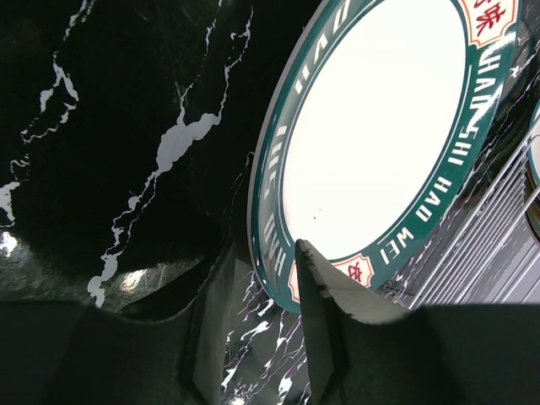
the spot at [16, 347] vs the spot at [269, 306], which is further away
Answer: The spot at [269, 306].
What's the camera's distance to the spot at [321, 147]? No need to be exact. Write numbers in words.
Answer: One hundred forty-eight millimetres.
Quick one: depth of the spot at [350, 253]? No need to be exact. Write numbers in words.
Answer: Two hundred thirteen millimetres.
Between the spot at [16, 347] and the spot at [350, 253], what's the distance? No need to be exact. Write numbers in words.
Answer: One hundred ninety-seven millimetres.
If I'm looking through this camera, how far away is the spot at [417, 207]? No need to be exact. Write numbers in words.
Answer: Two hundred thirty-nine millimetres.
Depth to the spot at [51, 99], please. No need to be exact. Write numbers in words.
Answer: Eighty-five millimetres.
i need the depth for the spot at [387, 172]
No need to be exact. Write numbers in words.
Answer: Two hundred millimetres.
